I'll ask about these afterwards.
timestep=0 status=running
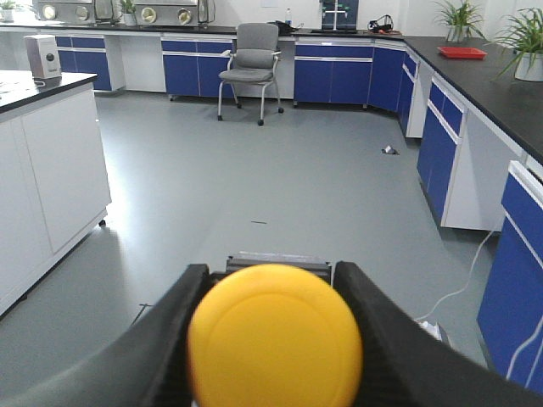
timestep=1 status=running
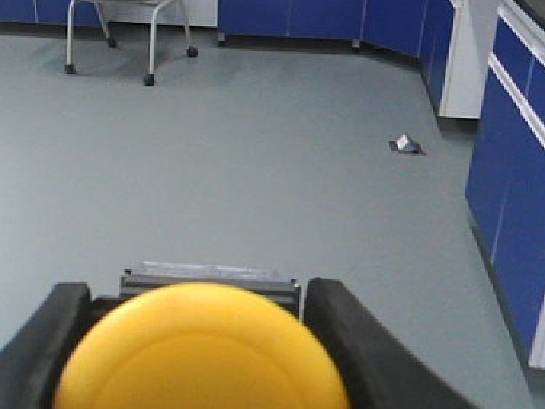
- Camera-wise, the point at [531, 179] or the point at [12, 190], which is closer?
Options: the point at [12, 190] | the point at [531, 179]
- the point at [531, 179]
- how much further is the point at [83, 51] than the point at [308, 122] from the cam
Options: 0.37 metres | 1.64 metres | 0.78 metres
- 0.78 metres
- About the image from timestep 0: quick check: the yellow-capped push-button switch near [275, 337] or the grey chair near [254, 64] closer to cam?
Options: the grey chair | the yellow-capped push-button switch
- the yellow-capped push-button switch
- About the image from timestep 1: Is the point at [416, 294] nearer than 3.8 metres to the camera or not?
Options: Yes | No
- Yes
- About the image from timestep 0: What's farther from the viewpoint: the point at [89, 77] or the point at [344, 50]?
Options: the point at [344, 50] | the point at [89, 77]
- the point at [344, 50]
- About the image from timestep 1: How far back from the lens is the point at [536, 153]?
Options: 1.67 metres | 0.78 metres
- 1.67 metres
